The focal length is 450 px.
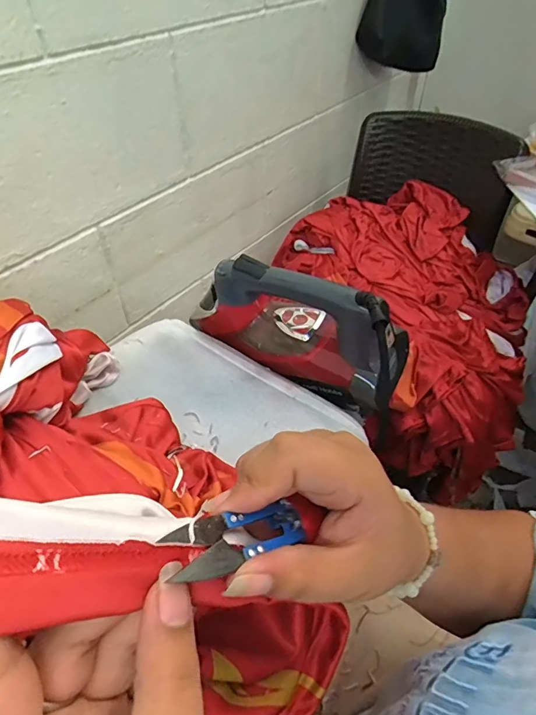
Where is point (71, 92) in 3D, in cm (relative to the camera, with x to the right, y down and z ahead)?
(-24.1, -32.5, 54.7)

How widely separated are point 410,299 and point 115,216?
554mm

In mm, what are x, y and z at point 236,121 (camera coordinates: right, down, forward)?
(-56, -420, 793)

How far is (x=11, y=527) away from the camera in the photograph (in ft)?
0.43

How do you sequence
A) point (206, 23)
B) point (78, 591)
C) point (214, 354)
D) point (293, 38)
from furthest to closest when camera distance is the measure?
point (293, 38) > point (206, 23) > point (214, 354) > point (78, 591)

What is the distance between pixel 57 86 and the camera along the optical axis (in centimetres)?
53.0

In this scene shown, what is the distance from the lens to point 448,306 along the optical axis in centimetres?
86.4

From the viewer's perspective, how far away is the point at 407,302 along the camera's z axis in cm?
86.1

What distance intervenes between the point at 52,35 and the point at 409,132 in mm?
733

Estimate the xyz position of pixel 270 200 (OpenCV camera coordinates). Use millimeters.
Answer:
(6, -345, 979)

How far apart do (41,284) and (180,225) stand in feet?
0.89

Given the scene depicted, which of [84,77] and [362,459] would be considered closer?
[362,459]

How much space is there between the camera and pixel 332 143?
1.14m

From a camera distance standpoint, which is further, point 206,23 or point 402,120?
point 402,120

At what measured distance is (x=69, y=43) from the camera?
520 millimetres

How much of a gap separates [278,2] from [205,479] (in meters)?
0.80

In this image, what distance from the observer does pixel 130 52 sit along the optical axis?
58.1cm

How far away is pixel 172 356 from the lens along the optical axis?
0.53 metres

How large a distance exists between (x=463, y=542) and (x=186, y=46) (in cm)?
70.9

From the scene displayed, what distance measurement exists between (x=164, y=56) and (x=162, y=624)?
2.318ft

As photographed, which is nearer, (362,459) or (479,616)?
(362,459)

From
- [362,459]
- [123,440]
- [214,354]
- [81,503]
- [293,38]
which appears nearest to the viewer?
[81,503]

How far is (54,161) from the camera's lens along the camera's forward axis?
56.5cm
